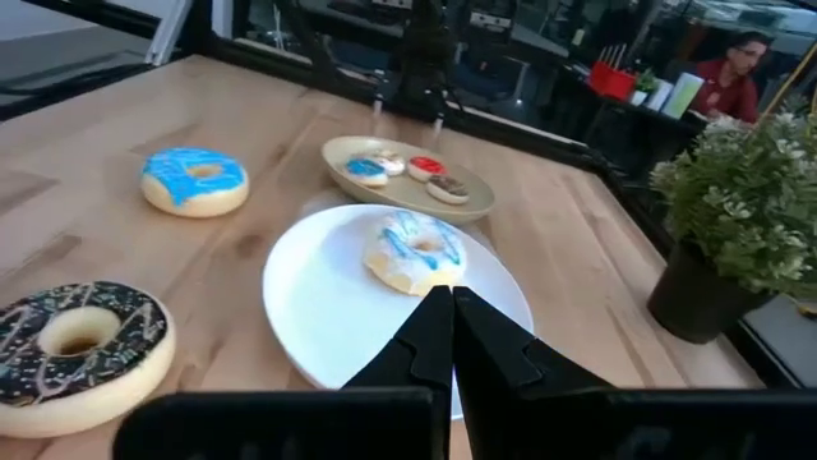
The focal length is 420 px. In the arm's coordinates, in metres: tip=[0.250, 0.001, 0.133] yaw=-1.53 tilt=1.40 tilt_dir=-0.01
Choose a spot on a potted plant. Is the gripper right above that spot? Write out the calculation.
Potted plant: at (735, 185)
Going straight down, the gripper lands: below the picture
Gap right in the picture: about 0.251 m
Gap up in the picture: about 0.215 m
Picture right, in the arm's axes = (cos(yaw), sin(yaw)) = (cos(-1.53), sin(-1.53)) = (0.041, -0.999)
Picture up, in the arm's axes = (-sin(yaw), cos(yaw)) = (0.999, 0.041)
Move = gap right * picture right + gap up * picture up = 0.251 * (0.041, -0.999) + 0.215 * (0.999, 0.041) = (0.225, -0.242) m
New position = tip + move = (0.250, 0.001) + (0.225, -0.242) = (0.475, -0.241) m
Distance to move = sqrt(0.225^2 + (-0.242)^2) = 0.330 m
Lined up (within 0.02 m)? 0.330 >= 0.02, so no
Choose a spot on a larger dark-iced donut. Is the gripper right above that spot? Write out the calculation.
Larger dark-iced donut: at (86, 332)
Going straight down, the gripper lands: below the picture
Gap right in the picture: about -0.147 m
Gap up in the picture: about 0.065 m
Picture right, in the arm's axes = (cos(yaw), sin(yaw)) = (cos(-1.53), sin(-1.53)) = (0.041, -0.999)
Picture up, in the arm's axes = (-sin(yaw), cos(yaw)) = (0.999, 0.041)
Move = gap right * picture right + gap up * picture up = -0.147 * (0.041, -0.999) + 0.065 * (0.999, 0.041) = (0.059, 0.150) m
New position = tip + move = (0.250, 0.001) + (0.059, 0.150) = (0.309, 0.151) m
Distance to move = sqrt(0.059^2 + 0.150^2) = 0.161 m
Lined up (within 0.02 m)? 0.161 >= 0.02, so no
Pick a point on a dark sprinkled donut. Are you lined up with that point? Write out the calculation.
Dark sprinkled donut: at (44, 377)
Going straight down, the gripper lands: below the picture
Gap right in the picture: about -0.145 m
Gap up in the picture: about 0.036 m
Picture right, in the arm's axes = (cos(yaw), sin(yaw)) = (cos(-1.53), sin(-1.53)) = (0.041, -0.999)
Picture up, in the arm's axes = (-sin(yaw), cos(yaw)) = (0.999, 0.041)
Move = gap right * picture right + gap up * picture up = -0.145 * (0.041, -0.999) + 0.036 * (0.999, 0.041) = (0.030, 0.146) m
New position = tip + move = (0.250, 0.001) + (0.030, 0.146) = (0.280, 0.147) m
Distance to move = sqrt(0.030^2 + 0.146^2) = 0.149 m
Lined up (within 0.02 m)? 0.149 >= 0.02, so no
